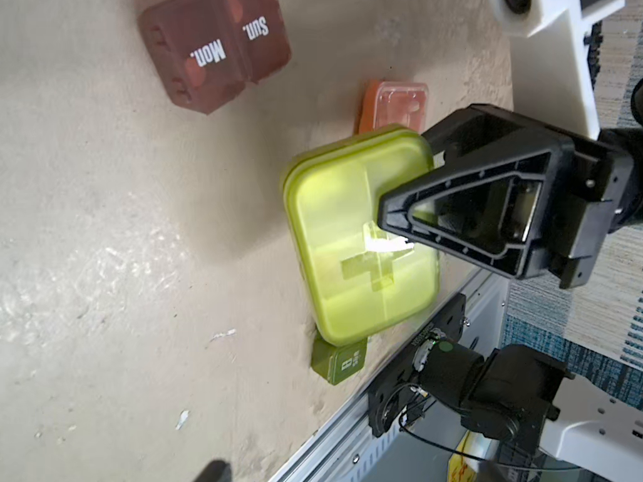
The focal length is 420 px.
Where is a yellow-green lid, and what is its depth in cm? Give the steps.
Location: (370, 273)
Edges: (347, 140), (396, 322)
Apparent size = √((396 − 347)² + (322 − 140)²) = 188 px
Real size ≈ 9.3 cm
Depth = focal length × real size ÷ apparent size = 420 × 9.3 ÷ 188 = 20.8 cm
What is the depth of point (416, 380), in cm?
46.4
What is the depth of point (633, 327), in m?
0.641
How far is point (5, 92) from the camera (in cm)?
13.4
